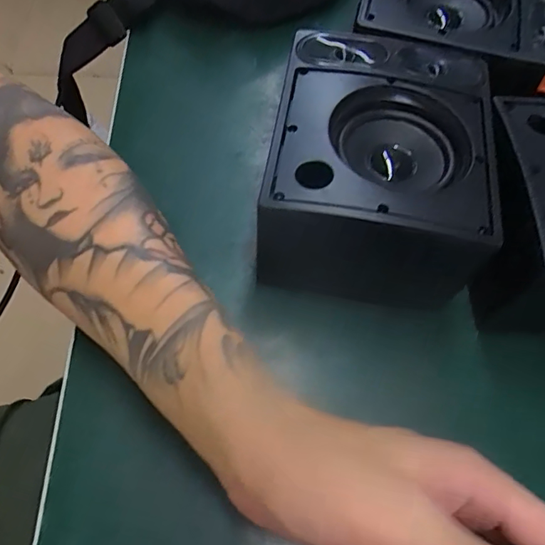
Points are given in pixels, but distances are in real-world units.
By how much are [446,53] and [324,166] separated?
0.125 meters

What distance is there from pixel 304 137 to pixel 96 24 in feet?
0.825

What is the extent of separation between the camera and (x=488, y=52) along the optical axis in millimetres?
298

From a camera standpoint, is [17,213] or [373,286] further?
[373,286]

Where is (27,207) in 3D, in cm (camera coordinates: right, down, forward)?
(-12.2, -3.2, 24.2)

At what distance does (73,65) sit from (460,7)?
12.68 inches

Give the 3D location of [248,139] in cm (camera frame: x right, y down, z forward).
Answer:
(-1.8, -9.8, 35.6)

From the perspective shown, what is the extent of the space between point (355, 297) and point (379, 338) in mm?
36

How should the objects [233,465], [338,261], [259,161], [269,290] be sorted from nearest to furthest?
[233,465] < [338,261] < [269,290] < [259,161]

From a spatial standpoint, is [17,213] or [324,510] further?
[17,213]

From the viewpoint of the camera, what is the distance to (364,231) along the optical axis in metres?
0.238

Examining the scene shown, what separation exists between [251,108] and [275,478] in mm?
294

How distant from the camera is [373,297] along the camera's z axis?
29.0 cm

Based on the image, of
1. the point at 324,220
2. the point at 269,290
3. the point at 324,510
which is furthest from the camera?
the point at 269,290

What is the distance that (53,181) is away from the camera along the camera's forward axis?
0.243 m

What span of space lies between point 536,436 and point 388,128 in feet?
0.713

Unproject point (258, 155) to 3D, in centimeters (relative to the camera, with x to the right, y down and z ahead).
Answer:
(-1.0, -8.4, 34.8)

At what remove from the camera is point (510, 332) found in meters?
0.284

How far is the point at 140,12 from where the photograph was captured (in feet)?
1.347

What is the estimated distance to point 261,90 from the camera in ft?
1.267

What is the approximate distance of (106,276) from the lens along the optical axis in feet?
0.749

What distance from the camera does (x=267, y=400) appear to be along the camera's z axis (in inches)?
7.53

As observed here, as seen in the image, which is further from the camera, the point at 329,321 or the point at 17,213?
the point at 329,321
